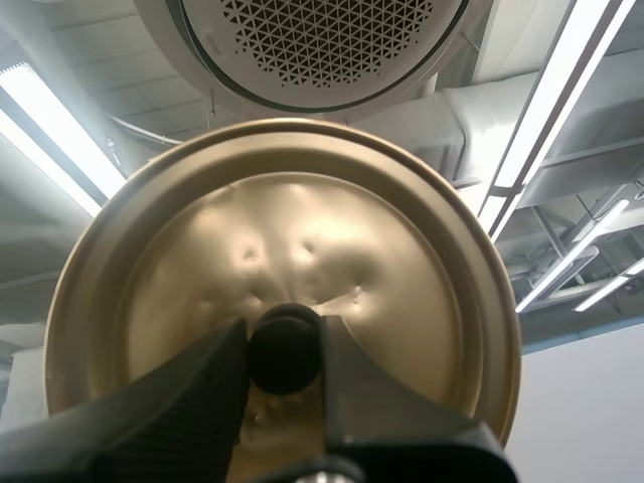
proximity winner the lid at (302, 230) vs the spot at pixel (343, 89): lid at (302, 230)
depth reading for the spot at pixel (122, 109) (cm): 159.6
proximity winner the spot at pixel (152, 132) vs the spot at pixel (87, 143): spot at pixel (87, 143)
the spot at pixel (325, 304) distance to camera (cm): 14.7
